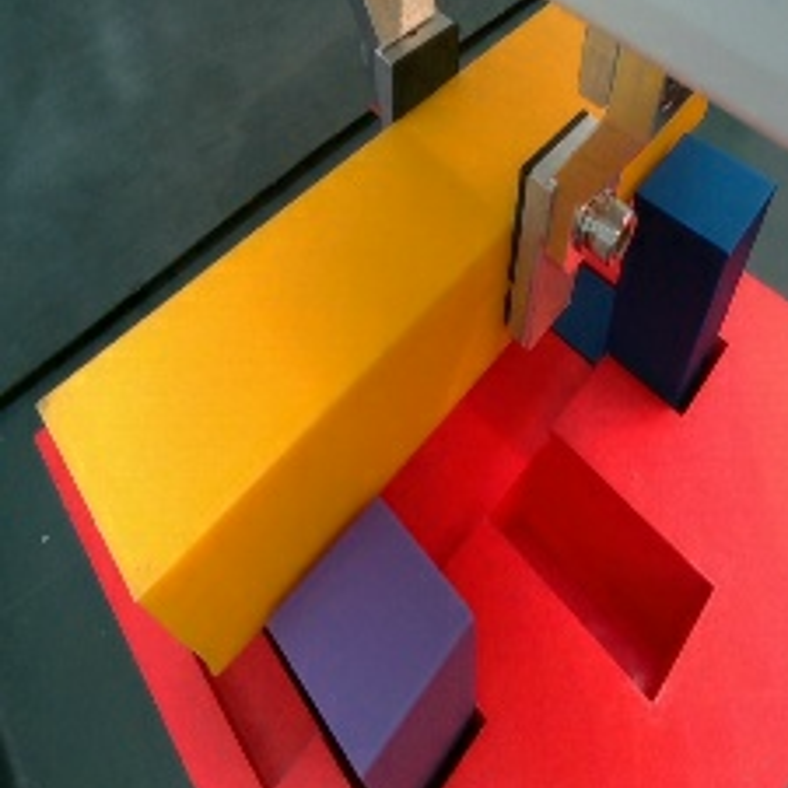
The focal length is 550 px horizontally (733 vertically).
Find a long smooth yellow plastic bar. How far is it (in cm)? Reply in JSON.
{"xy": [218, 446], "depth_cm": 9.2}
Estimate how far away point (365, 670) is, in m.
0.10
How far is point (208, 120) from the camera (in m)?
0.32
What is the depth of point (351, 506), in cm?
11.9
